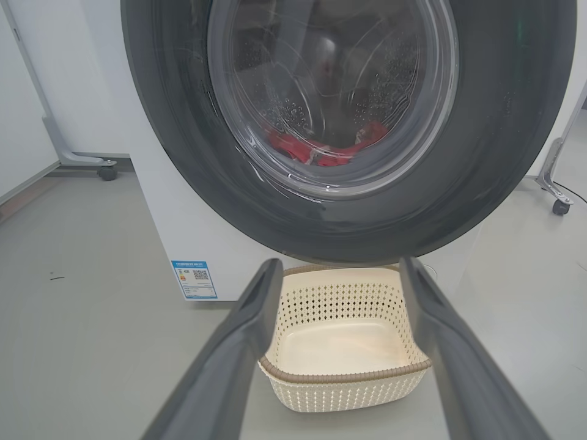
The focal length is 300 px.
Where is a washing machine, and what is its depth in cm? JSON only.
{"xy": [334, 123], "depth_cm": 41.7}
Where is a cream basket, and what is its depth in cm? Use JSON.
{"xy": [342, 362], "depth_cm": 48.3}
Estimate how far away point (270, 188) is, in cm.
37.4
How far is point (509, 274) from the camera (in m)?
0.689
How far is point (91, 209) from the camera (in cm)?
72.9
